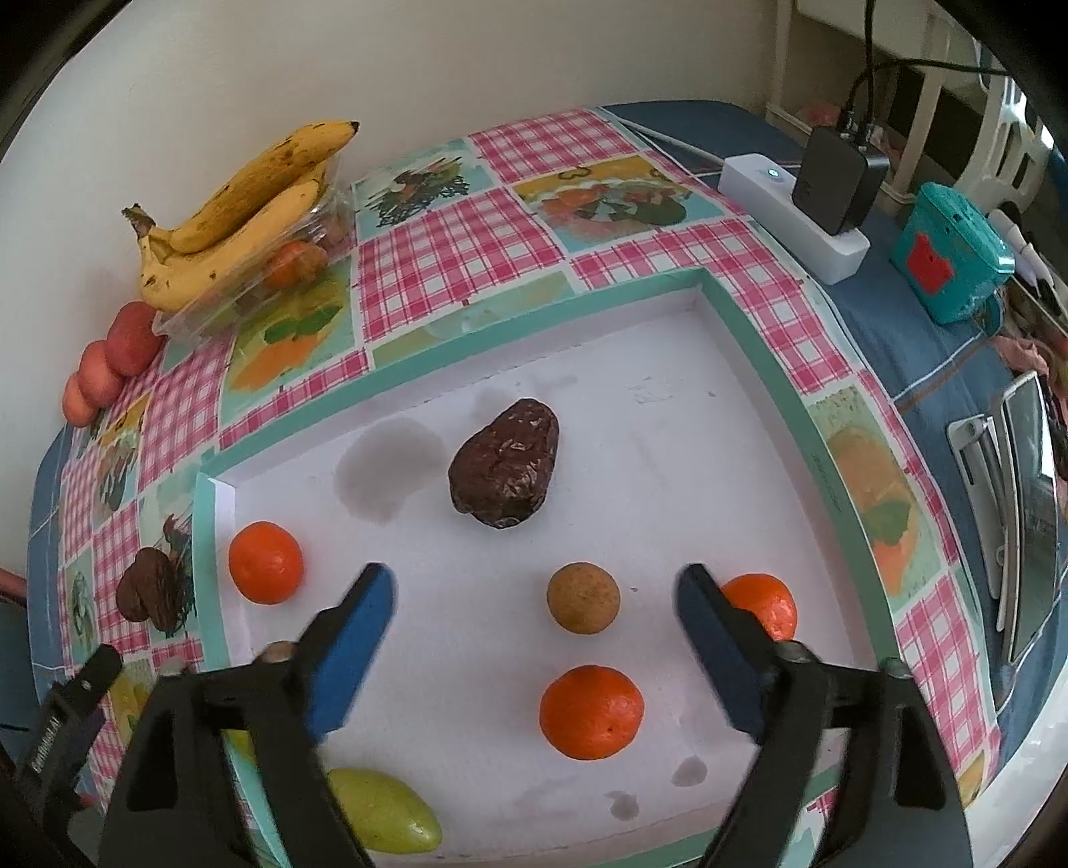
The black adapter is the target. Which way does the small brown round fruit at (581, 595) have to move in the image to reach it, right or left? right
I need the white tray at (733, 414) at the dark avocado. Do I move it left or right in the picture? left
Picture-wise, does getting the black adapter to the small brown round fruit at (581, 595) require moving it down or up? down
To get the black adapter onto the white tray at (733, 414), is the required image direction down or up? down
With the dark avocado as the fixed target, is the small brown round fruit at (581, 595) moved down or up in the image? up
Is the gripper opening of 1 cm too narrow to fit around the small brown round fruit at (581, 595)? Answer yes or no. yes
